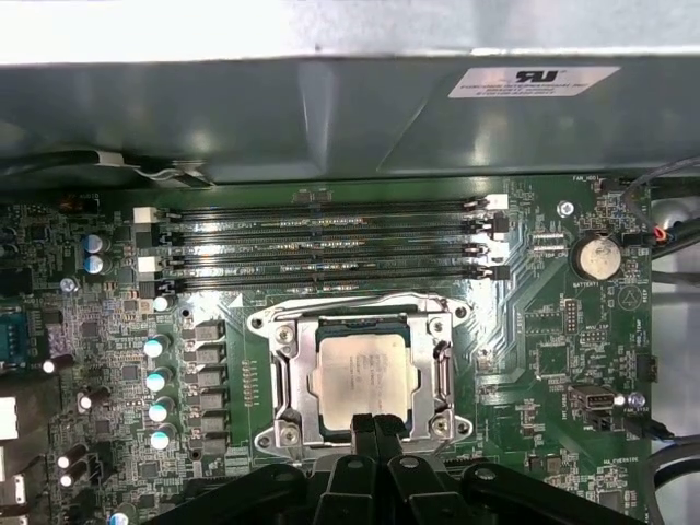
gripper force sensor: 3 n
Query: Please tell me the depth of the round coin battery at pixel (598,259) as seen from the camera. Roughly is fine. Tell me briefly.
Result: Roughly 20 cm from the viewpoint.
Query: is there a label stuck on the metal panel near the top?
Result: yes, there's a white label on the metal panel.
Query: What distance is there between the surface at (360,102) and the surface at (20,131)? Roughly is fine. Tell me briefly.
Result: Around 9 cm, point to point.
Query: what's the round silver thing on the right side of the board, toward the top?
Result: it's a coin battery.
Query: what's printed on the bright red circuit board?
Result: the circuit board is green, not red.
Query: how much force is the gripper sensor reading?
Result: the gripper force sensor reads 3 n.
Query: How far is the surface at (361,216) away from the round coin battery at pixel (598,259)? Roughly is fine. Answer in a sentence.
Result: It comes to 11 cm.
Query: Report the point-to-point distance between the green motherboard at pixel (547,340) and the surface at (25,364). Roughly is fine. Answer in a sentence.
Result: I get 24 cm.
